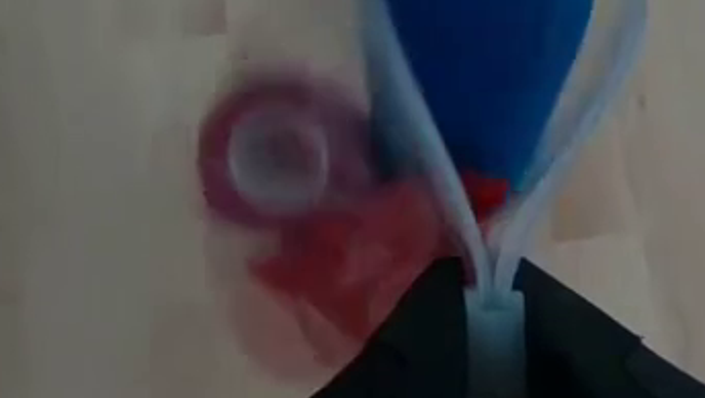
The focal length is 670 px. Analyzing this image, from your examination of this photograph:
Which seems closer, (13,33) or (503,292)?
(503,292)

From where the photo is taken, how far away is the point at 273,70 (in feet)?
0.94

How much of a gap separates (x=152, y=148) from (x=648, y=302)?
0.732 ft

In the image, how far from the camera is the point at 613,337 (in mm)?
74

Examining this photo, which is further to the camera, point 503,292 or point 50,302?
point 50,302

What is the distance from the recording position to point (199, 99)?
0.916 ft

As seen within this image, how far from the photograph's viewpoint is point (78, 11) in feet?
0.91

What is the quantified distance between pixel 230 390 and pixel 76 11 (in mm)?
163

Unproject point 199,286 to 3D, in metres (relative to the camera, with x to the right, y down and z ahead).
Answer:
(-0.058, 0.033, 0.268)

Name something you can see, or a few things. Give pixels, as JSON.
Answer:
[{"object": "pink rolls", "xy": [310, 197]}]

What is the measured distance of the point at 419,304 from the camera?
3.33 inches

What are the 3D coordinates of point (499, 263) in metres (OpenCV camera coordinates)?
(0.022, 0.010, 0.098)

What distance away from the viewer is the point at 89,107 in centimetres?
27.3

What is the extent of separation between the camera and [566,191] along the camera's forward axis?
0.29 m

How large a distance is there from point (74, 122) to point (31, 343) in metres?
0.08

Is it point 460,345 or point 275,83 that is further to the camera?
point 275,83

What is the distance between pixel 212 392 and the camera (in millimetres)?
262
